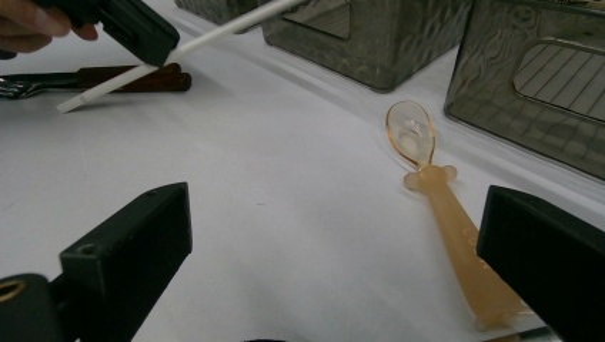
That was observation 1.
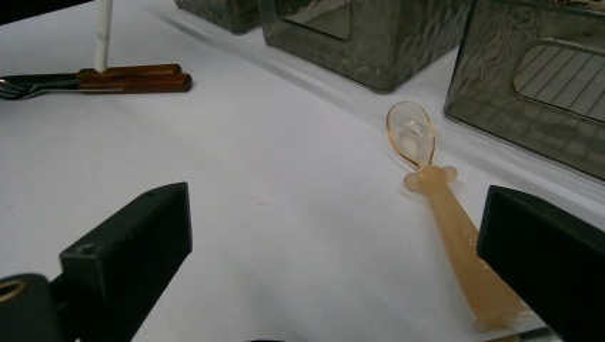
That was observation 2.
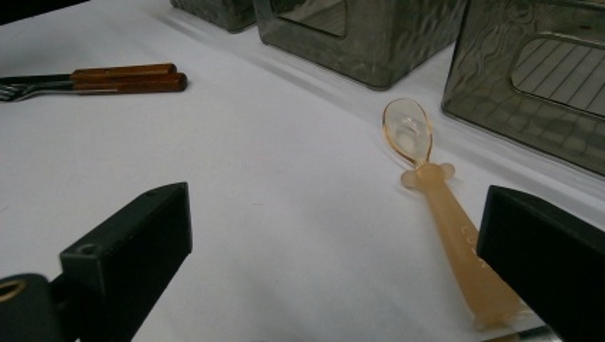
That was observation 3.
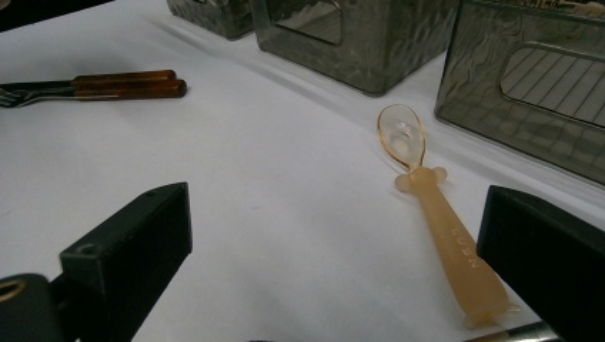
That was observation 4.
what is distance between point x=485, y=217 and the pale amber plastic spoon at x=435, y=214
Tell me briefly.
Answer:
6.0 cm or so.
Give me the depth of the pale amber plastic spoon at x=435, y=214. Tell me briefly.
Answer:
14.8 cm or so.
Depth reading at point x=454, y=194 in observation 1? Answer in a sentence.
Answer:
I'd say 16.3 cm.
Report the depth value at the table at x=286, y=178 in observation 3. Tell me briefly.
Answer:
About 17.7 cm from the camera.
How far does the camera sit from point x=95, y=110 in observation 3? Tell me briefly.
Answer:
About 24.9 cm from the camera.
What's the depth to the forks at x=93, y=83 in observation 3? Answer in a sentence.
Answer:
That's 26.1 cm.
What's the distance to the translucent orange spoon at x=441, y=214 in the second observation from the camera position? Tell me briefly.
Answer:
Maybe 14.7 cm.
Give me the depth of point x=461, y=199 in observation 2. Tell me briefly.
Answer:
Estimated at 16.0 cm.
